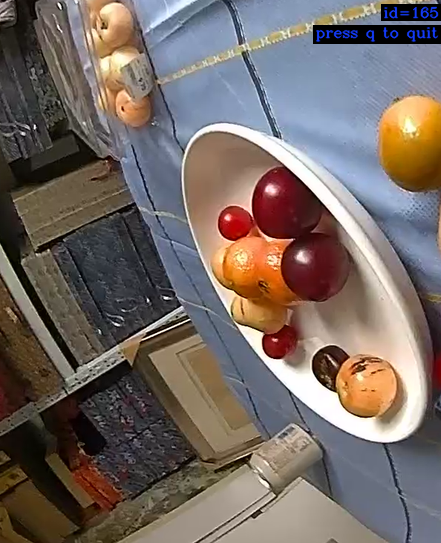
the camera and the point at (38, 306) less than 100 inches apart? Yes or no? Yes
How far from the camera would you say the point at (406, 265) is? 9.5 inches
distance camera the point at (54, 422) 70.0 inches
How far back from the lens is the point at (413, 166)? 6.3 inches
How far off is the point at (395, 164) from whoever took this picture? 6.5 inches
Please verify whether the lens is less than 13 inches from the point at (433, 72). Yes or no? Yes
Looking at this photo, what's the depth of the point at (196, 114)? 14.6 inches
